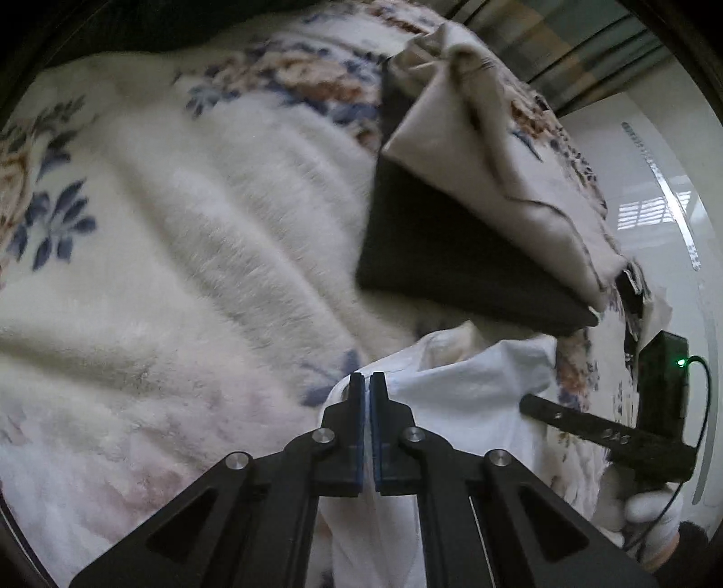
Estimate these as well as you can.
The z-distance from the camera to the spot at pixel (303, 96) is 0.179m.
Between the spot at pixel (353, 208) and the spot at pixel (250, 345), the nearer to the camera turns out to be the spot at pixel (250, 345).
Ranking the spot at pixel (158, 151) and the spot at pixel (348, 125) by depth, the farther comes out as the spot at pixel (348, 125).
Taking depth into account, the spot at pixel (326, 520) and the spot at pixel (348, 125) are 0.274m apart.
